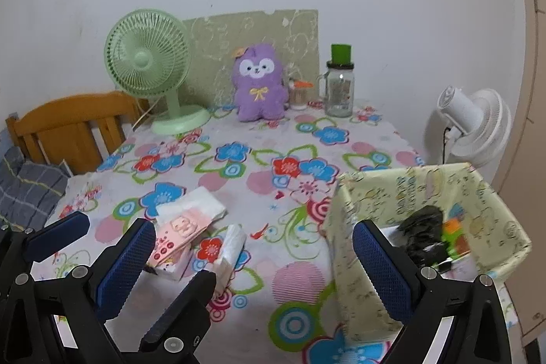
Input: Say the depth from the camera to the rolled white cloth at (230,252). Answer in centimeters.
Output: 24.9 centimeters, roughly.
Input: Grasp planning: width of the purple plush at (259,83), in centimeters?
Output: Maybe 12.7 centimeters.
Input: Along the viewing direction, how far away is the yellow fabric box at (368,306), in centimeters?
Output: Estimated at 12.4 centimeters.
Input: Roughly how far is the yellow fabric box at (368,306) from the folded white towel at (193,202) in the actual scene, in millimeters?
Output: Estimated: 257 millimeters.
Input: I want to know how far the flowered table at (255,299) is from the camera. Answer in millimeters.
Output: I'd estimate 218 millimeters.
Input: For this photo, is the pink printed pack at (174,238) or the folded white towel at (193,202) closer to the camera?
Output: Closer: the pink printed pack
